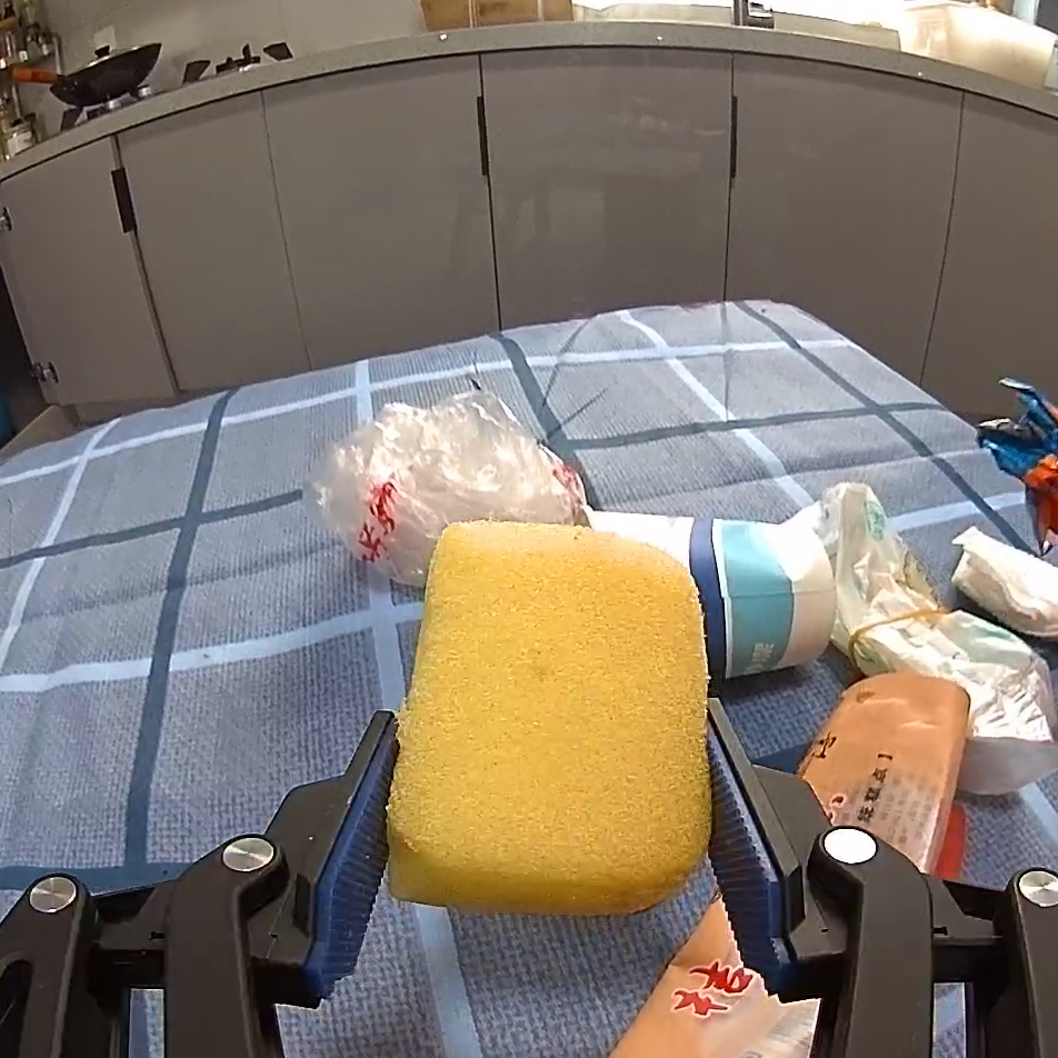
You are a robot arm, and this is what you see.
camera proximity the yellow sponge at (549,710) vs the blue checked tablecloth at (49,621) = The yellow sponge
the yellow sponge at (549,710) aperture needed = 0.049 m
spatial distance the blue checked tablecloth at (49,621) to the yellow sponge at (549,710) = 0.309 m
